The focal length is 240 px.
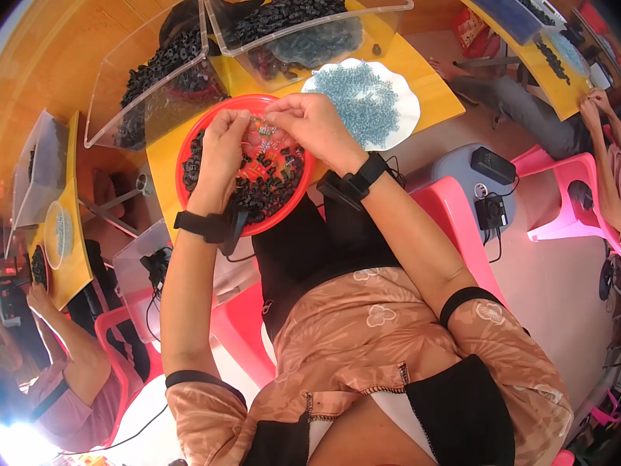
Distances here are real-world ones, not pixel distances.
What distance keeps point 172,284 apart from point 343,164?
240 mm

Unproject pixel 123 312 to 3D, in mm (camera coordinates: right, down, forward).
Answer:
(-599, 253, 565)

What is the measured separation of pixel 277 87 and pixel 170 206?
0.300m

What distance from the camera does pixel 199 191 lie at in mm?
249

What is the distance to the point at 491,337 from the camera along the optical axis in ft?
0.549

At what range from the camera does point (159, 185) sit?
407 mm

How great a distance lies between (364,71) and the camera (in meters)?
0.338

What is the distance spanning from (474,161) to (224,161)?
1.930ft

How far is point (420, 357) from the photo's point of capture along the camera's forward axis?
198 mm

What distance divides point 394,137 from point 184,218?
312 mm

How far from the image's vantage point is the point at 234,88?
39.6 centimetres

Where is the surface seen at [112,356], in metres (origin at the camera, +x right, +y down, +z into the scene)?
(-0.555, 0.346, 0.433)

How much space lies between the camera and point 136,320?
0.597 meters

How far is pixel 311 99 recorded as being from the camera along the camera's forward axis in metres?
0.257

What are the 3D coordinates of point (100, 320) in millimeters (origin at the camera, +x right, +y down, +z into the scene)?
(-602, 250, 456)

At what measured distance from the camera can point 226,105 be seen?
0.367 m

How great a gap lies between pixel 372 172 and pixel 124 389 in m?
0.764

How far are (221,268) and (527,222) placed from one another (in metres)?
1.391
